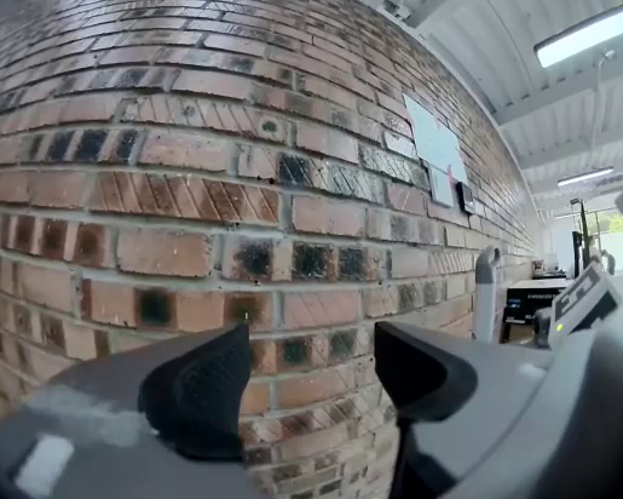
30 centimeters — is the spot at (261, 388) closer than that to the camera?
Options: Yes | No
Yes
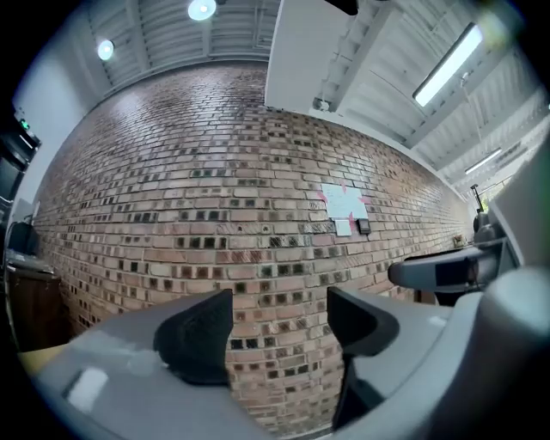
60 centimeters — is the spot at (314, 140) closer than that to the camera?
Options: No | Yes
No
